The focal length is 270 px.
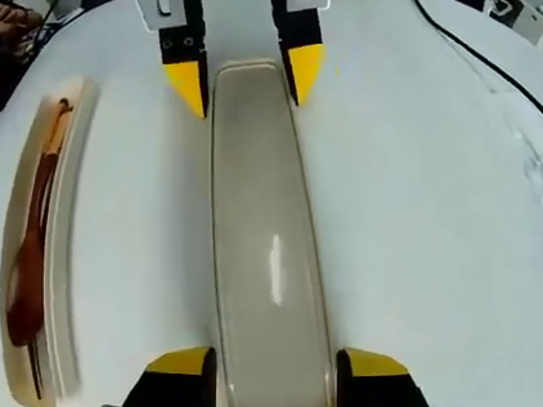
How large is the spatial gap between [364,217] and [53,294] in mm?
181

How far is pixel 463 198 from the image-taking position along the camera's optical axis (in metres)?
0.154

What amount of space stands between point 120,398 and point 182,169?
13.7cm

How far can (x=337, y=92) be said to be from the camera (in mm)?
187

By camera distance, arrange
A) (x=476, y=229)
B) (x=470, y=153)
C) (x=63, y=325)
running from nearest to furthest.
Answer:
1. (x=63, y=325)
2. (x=476, y=229)
3. (x=470, y=153)

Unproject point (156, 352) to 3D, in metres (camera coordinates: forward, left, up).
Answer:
(0.113, 0.059, -0.073)

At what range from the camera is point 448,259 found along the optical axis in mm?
136

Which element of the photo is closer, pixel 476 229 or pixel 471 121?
pixel 476 229

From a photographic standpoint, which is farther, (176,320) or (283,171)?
(283,171)

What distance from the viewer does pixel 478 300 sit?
4.94 inches

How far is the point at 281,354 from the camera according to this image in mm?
110

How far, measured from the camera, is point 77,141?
159mm

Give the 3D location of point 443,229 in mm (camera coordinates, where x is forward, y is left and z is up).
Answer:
(144, -107, -14)

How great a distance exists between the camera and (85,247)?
0.439ft

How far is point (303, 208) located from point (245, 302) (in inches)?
2.28

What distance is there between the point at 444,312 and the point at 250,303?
0.110m

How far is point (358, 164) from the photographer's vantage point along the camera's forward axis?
0.526 ft

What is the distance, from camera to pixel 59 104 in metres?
0.171

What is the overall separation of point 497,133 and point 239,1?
310 millimetres

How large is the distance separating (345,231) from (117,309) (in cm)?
13.1

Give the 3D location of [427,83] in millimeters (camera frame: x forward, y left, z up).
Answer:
(204, -142, 115)

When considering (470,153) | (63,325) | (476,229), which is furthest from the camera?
(470,153)

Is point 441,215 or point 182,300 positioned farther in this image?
point 441,215
